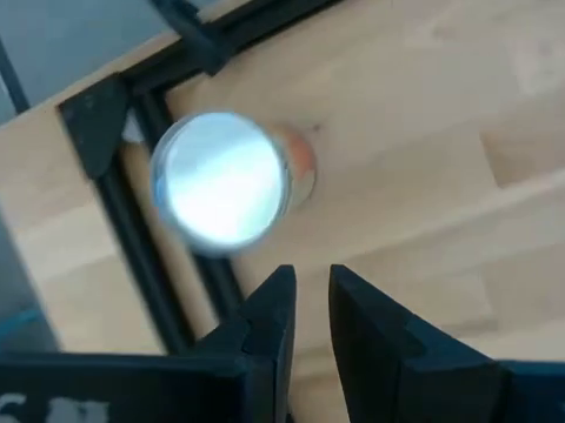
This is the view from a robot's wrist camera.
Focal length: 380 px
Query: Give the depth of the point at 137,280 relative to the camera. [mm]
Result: Roughly 291 mm from the viewpoint.
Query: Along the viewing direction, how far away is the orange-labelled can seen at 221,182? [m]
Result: Around 0.177 m.
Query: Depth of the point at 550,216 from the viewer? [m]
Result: Roughly 0.236 m.
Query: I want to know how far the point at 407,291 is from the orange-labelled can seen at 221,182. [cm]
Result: Around 16.0 cm, point to point.
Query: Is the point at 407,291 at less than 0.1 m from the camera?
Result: No.
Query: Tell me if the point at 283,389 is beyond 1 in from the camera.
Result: Yes.
